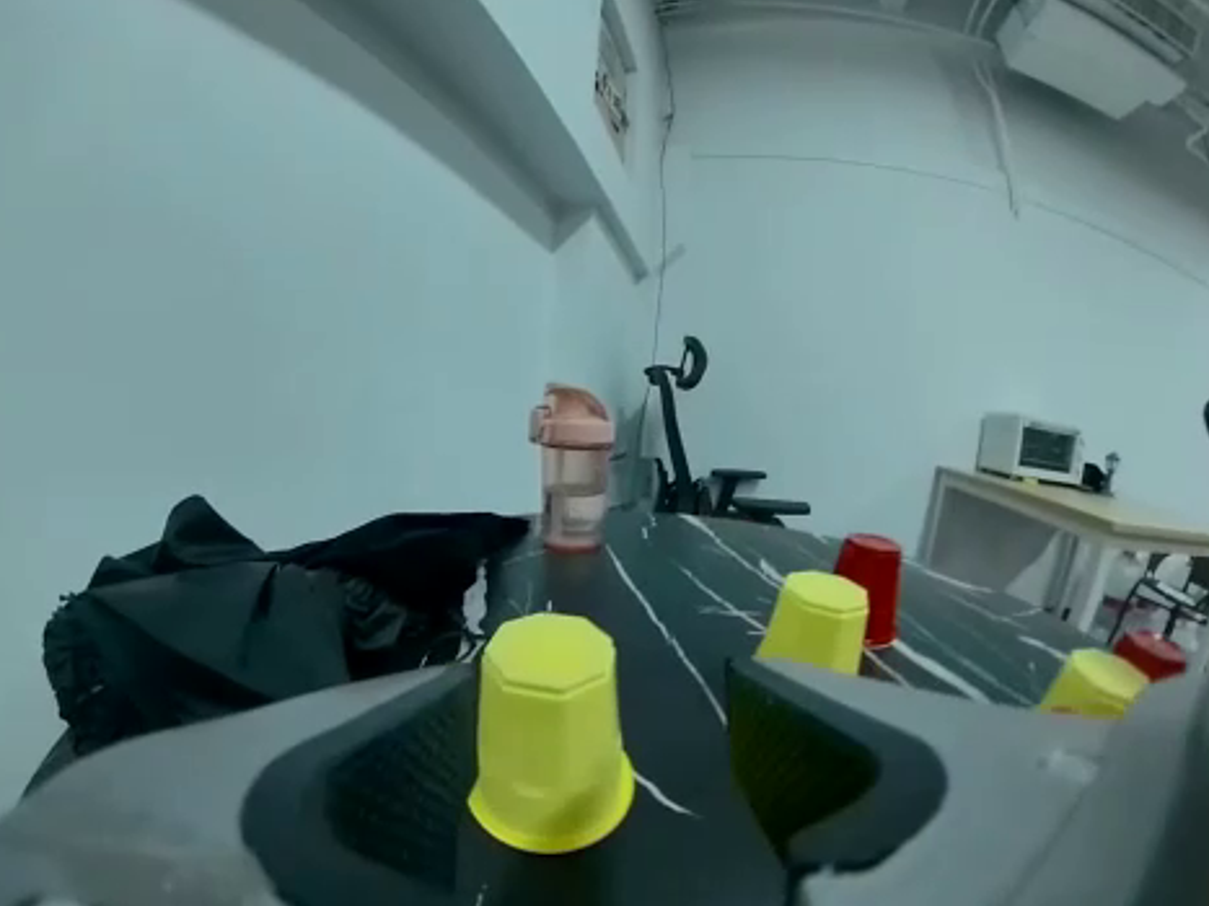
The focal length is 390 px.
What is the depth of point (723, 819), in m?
0.127
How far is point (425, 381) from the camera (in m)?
0.637
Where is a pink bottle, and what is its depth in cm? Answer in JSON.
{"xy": [570, 430], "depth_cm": 40.6}
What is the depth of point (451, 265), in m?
0.654
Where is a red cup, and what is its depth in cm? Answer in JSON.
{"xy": [871, 560], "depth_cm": 25.6}
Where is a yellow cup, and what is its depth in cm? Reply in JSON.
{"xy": [819, 622], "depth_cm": 17.2}
